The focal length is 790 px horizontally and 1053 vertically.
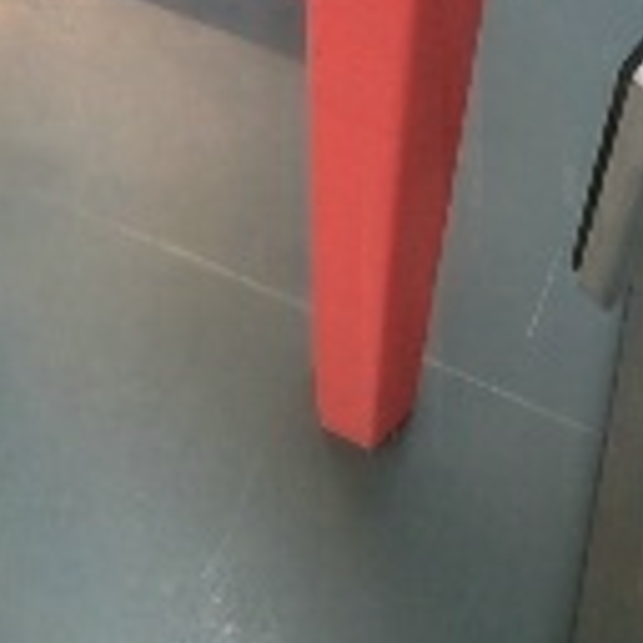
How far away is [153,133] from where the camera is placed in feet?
0.924

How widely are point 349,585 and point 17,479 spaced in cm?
9.9

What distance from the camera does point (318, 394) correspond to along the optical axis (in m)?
0.231

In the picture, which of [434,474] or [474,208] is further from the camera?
[474,208]

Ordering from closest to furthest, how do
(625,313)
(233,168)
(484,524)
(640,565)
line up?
(640,565), (484,524), (625,313), (233,168)

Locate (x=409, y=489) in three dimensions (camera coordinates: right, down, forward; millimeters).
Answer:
(27, 37, 236)

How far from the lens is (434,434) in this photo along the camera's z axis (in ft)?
0.794

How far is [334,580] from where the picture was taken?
228mm

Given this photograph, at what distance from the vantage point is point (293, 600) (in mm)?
227

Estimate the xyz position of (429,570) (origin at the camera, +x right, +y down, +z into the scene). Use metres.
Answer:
(0.031, 0.053, 0.228)

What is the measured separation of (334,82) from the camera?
5.34 inches

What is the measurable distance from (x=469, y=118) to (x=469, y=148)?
0.034 ft

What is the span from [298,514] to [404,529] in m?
0.031

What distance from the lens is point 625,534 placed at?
21.2 centimetres

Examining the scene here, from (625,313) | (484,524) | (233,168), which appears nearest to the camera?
(484,524)

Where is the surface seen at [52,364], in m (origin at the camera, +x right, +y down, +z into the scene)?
(-0.082, 0.009, 0.252)

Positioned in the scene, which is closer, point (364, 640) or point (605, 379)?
point (364, 640)

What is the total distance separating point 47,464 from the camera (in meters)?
0.241

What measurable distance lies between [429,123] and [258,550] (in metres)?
0.124

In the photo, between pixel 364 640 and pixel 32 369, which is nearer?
pixel 364 640

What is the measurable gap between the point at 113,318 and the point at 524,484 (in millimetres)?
134

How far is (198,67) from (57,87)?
5.1 centimetres

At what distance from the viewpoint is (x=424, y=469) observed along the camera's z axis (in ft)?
0.782
